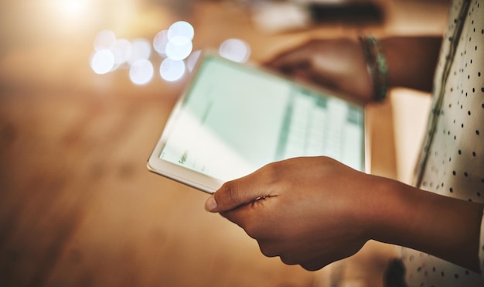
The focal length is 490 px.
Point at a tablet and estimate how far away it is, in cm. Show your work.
Location: (251, 124)
Edge pixels: (163, 131), (364, 117)
Apparent size = sqrt((364 - 163)**2 + (131 - 117)**2) = 201 px
Real size ~ 20.0 cm
Distance from the camera = focal length * real size / apparent size = 490 * 20.0 / 201 = 48.8 cm
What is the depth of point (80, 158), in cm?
55.1
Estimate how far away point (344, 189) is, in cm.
37.4
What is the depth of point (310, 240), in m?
0.38
